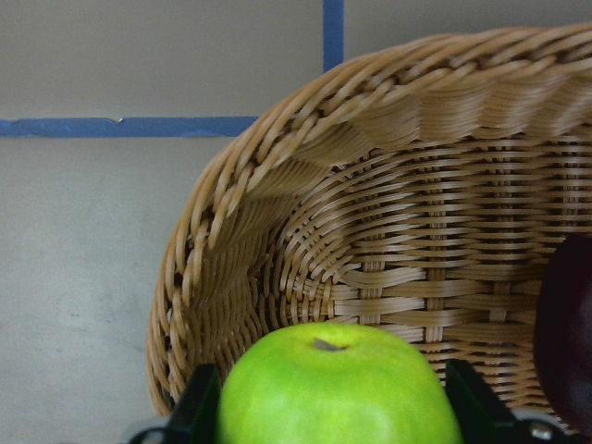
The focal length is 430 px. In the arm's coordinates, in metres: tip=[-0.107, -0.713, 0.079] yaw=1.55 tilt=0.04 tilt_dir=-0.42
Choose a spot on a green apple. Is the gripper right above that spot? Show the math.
Green apple: at (321, 383)
Spot straight below the gripper: (329, 376)
Offset right in the picture ≈ -0.004 m
Offset up in the picture ≈ 0.013 m
Picture right, in the arm's axes = (cos(yaw), sin(yaw)) = (cos(1.55), sin(1.55)) = (0.021, 1.000)
Picture up, in the arm's axes = (-sin(yaw), cos(yaw)) = (-1.000, 0.021)
Move = offset right × picture right + offset up × picture up = -0.004 × (0.021, 1.000) + 0.013 × (-1.000, 0.021) = (-0.013, -0.004) m
Goal = tip + move = (-0.107, -0.713) + (-0.013, -0.004) = (-0.120, -0.717) m
Distance to move = √((-0.013)² + (-0.004)²) = 0.014 m
Lined up (within 0.02 m)? 0.014 < 0.02, so yes
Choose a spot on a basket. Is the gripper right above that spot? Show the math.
Basket: at (401, 199)
Spot straight below the gripper: (329, 376)
Offset right in the picture ≈ 0.038 m
Offset up in the picture ≈ 0.060 m
Picture right, in the arm's axes = (cos(yaw), sin(yaw)) = (cos(1.55), sin(1.55)) = (0.021, 1.000)
Picture up, in the arm's axes = (-sin(yaw), cos(yaw)) = (-1.000, 0.021)
Move = offset right × picture right + offset up × picture up = 0.038 × (0.021, 1.000) + 0.060 × (-1.000, 0.021) = (-0.059, 0.039) m
Goal = tip + move = (-0.107, -0.713) + (-0.059, 0.039) = (-0.166, -0.674) m
Distance to move = √((-0.059)² + 0.039²) = 0.071 m
Lined up (within 0.02 m)? 0.071 ≥ 0.02, so no
